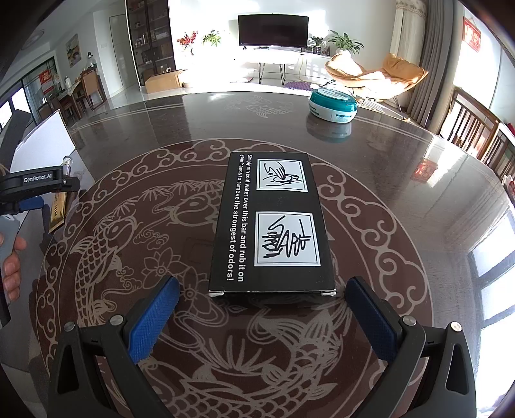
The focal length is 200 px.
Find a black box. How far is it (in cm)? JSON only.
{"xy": [274, 221], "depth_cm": 10.1}
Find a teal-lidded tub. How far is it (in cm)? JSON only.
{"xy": [333, 104], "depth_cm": 22.4}
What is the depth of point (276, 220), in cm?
10.2
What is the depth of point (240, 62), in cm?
191.8
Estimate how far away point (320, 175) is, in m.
0.175
